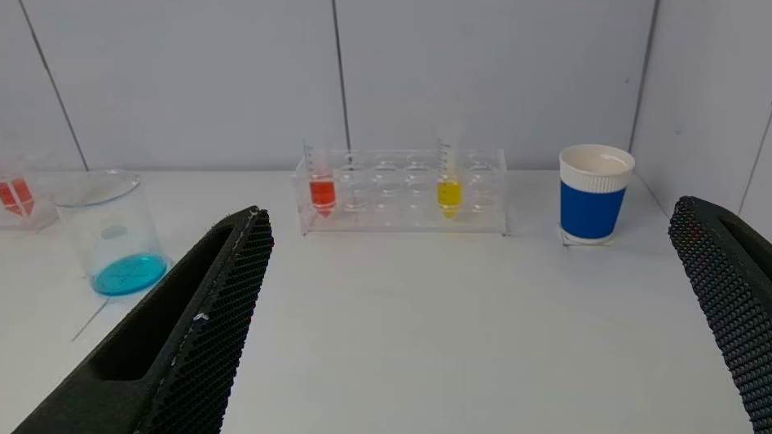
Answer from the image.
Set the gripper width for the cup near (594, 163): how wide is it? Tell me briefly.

Approximately 63 mm.

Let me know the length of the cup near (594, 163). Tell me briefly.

Around 108 mm, longest side.

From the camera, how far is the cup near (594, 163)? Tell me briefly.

Roughly 573 mm from the viewpoint.

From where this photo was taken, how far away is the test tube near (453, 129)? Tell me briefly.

Looks like 735 mm.

